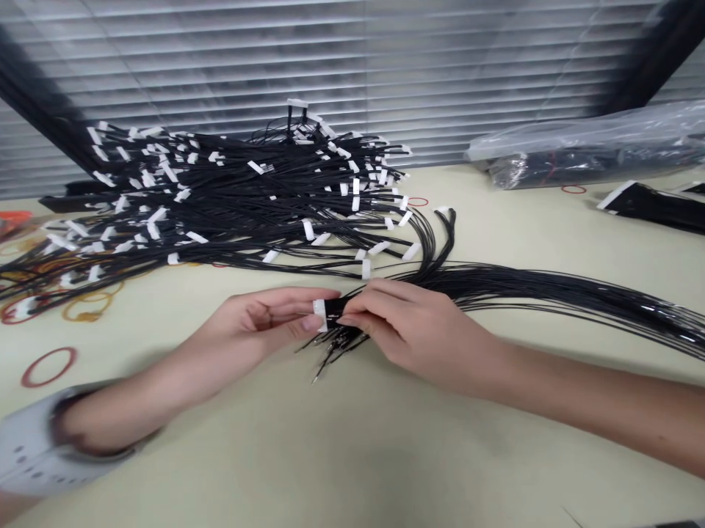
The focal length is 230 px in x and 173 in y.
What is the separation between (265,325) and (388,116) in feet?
1.96

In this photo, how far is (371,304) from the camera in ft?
0.50

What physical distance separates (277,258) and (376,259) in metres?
0.12

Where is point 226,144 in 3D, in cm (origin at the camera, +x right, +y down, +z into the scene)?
(-20.4, -25.5, 37.2)

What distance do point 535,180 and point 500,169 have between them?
74 millimetres

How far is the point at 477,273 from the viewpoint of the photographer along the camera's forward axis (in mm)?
237

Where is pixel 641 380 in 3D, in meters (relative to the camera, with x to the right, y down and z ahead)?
(0.175, 0.094, 0.140)

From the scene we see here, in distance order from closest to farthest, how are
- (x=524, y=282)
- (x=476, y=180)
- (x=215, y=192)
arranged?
(x=524, y=282)
(x=215, y=192)
(x=476, y=180)

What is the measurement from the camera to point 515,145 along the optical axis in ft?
1.21

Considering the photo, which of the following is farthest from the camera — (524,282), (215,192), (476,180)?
(476,180)

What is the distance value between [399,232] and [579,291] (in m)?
0.20

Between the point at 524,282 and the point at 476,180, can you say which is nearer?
the point at 524,282

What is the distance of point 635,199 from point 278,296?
0.48 m

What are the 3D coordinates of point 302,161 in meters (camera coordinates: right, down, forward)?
(-0.077, -0.208, 0.353)

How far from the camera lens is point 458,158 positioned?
50.5 cm

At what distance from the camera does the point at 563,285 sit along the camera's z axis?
0.22 m

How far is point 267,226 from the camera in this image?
321 mm

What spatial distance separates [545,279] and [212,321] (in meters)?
0.29

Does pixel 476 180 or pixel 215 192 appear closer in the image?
pixel 215 192

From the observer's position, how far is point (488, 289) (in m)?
0.22

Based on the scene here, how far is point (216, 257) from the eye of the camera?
0.933ft

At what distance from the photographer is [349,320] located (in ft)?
0.55
